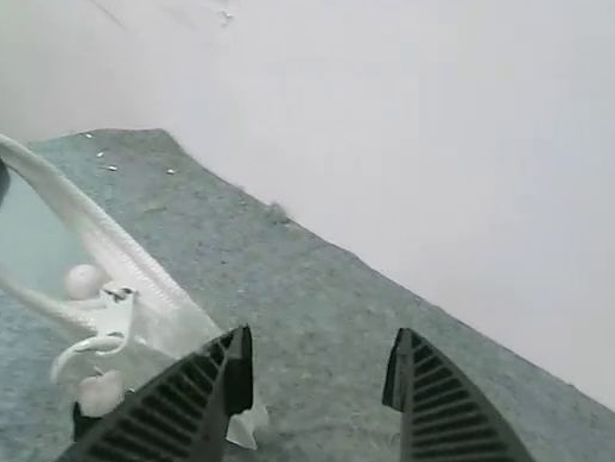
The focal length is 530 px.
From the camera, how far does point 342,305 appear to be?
1.665 feet

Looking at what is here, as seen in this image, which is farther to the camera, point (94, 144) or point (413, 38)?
point (94, 144)

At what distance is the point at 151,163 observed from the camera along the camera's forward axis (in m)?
0.683

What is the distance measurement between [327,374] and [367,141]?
9.91 inches

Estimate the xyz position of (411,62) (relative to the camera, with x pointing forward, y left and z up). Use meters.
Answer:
(0.503, -0.097, 0.157)

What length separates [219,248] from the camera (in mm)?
540

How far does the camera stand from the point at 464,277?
554 millimetres

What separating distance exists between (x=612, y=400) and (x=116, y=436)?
1.691ft

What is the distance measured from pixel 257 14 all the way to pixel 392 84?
19.0cm

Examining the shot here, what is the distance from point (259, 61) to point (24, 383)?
423mm

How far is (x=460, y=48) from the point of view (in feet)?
1.542

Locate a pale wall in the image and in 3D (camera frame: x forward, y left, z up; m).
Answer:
(441, 127), at (0.506, -0.125, 0.097)

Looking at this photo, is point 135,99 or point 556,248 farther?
point 135,99

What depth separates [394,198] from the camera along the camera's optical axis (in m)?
0.563

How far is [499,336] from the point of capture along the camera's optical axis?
21.30 inches

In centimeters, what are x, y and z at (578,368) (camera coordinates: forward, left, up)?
(50.3, -25.1, -12.8)

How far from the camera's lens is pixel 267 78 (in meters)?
0.623
